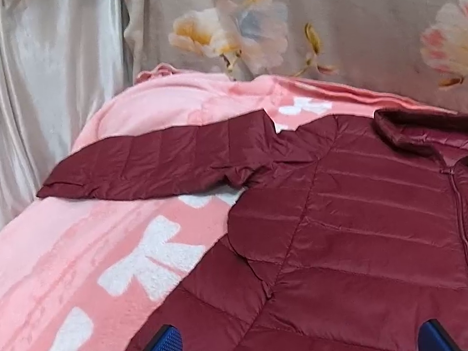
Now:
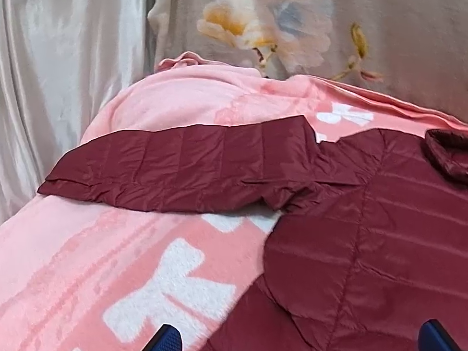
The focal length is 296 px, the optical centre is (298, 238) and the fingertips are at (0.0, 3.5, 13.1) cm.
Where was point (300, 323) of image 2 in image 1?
[254, 265]
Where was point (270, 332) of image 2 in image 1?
[230, 273]
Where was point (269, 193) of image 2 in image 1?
[231, 172]
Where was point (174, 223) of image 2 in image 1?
[155, 205]
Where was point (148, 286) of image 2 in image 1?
[134, 253]
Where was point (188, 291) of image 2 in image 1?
[167, 253]
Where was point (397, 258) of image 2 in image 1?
[341, 213]
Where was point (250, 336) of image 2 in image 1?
[213, 277]
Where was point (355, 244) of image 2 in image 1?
[305, 205]
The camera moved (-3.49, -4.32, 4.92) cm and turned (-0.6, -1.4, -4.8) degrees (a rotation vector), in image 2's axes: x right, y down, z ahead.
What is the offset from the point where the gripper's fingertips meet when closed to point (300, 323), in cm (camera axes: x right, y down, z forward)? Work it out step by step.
In image 1: (254, 265)
Lens distortion: small
Without the rotation = (254, 265) rotated by (0.6, 1.4, 4.8) degrees = (259, 258)
Shift in y = 258 - 323 = -65 px
Pixels from centre = 258 - 238 = 20 px
Depth = (focal length · move down - pixels from centre · move ahead) / shift = (296 · (-4.32) - 20 · 4.92) / (-65) = (-1278.72 - 98.4) / (-65) = -1377.12 / (-65) = 21.2 cm
Right of the camera ≈ 0.1 cm
Down from the camera ≈ 6.3 cm
From the fingertips = (right, down, depth) - fingertips = (0.1, 6.3, 21.2) - (0.0, 3.5, 13.1) = (0.1, 2.8, 8.1) cm
Between the fingers? no
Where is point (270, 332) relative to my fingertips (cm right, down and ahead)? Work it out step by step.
In image 1: (230, 273)
Lens distortion: small
Without the rotation = (230, 273) rotated by (0.6, 1.4, 4.8) degrees = (235, 264)
Shift in y = 264 - 332 = -68 px
Pixels from centre = 264 - 238 = 26 px
Depth = (focal length · move down - pixels from centre · move ahead) / shift = (296 · (-4.32) - 26 · 4.92) / (-68) = (-1278.72 - 127.92) / (-68) = -1406.64 / (-68) = 20.7 cm
Right of the camera ≈ -2.0 cm
Down from the camera ≈ 6.8 cm
From the fingertips = (right, down, depth) - fingertips = (-2.0, 6.8, 20.7) - (0.0, 3.5, 13.1) = (-2.0, 3.3, 7.6) cm
Between the fingers? no
